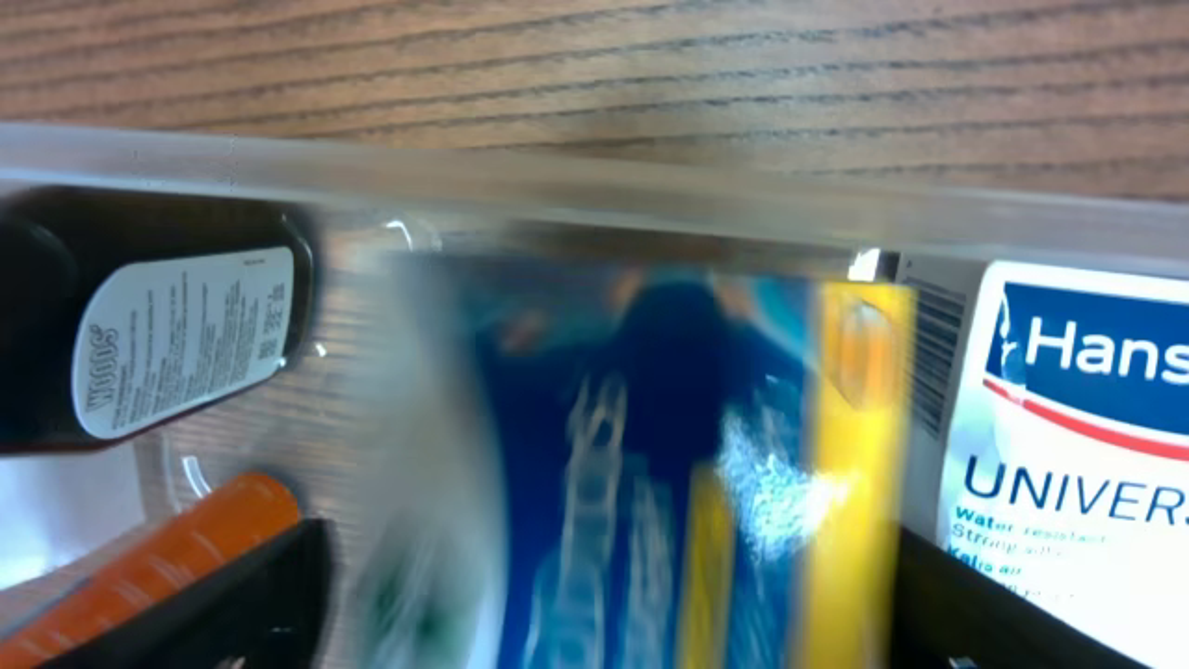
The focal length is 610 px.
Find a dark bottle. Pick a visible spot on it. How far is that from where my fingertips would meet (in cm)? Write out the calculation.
Where the fingertips would meet: at (588, 553), depth ~ 9.5 cm
Dark bottle: at (158, 281), depth ~ 11.5 cm
Ahead = object depth - fingertip depth = 11.5 - 9.5 = 2.0 cm
Right of the fingertips ~ -8.3 cm
Down from the fingertips ~ -4.5 cm
Distance = sqrt(ahead**2 + right**2 + down**2) = sqrt(2.0**2 + (-8.3)**2 + (-4.5)**2) = 9.7 cm
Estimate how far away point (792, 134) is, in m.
0.144
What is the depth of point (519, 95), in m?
0.151
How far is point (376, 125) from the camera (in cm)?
15.7
